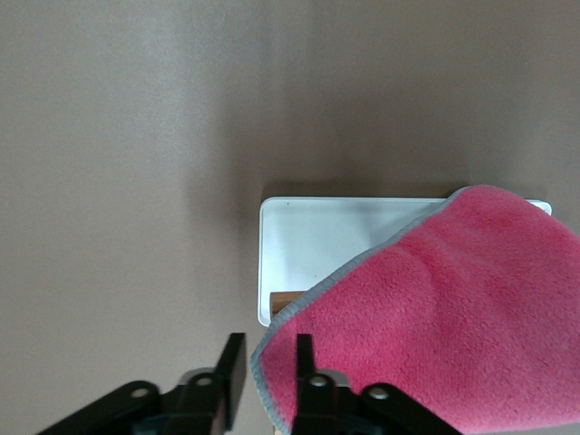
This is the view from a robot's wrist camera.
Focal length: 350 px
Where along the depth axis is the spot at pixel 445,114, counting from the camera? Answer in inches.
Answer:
Close to 10in.
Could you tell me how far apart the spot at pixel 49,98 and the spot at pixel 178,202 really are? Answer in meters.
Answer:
They're about 0.10m apart.
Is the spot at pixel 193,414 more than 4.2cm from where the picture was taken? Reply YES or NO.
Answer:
YES
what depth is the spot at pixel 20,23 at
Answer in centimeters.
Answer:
The depth is 20cm.
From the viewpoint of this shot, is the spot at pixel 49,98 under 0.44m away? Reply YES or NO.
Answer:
YES
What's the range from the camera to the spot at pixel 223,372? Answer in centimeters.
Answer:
The camera is 13cm from the spot at pixel 223,372.
